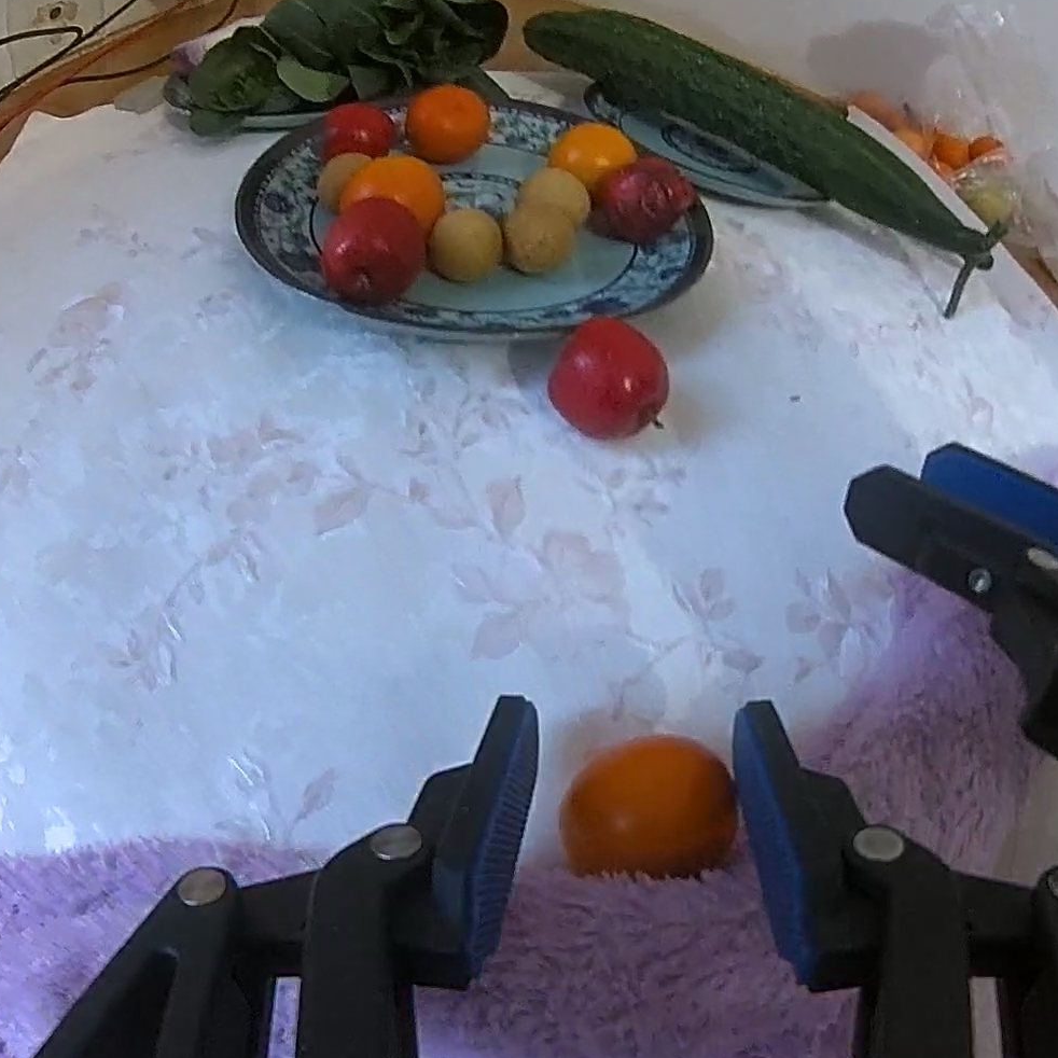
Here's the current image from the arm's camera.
(1) Suppose the frame were flipped horizontally; would the orange at (444, 121) then be leftward of the red apple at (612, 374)?
Solution: No
(2) To bring the orange at (444, 121) toward the red apple, should the gripper drag it rightward in the image?
Solution: Yes
(3) If you faced the camera, which of your ears, right or left, would be farther from the blue patterned plate at (720, 169)?
Solution: Right
